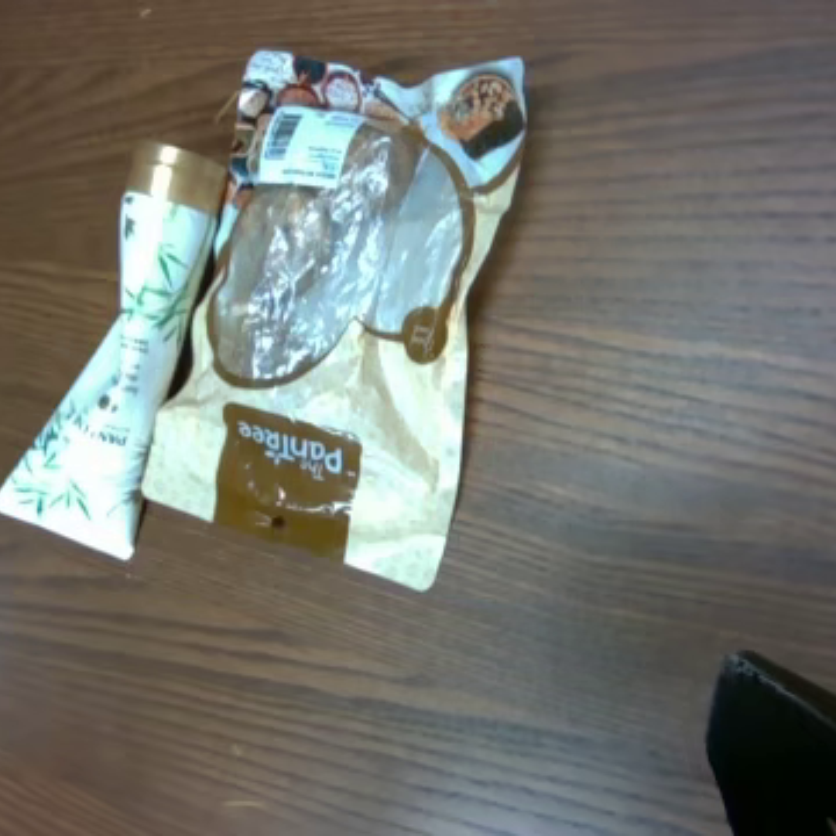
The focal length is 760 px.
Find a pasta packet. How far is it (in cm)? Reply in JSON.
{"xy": [310, 426], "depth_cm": 34.3}
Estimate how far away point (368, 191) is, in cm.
33.3
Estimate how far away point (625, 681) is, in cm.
30.3
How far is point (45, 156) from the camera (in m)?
0.454
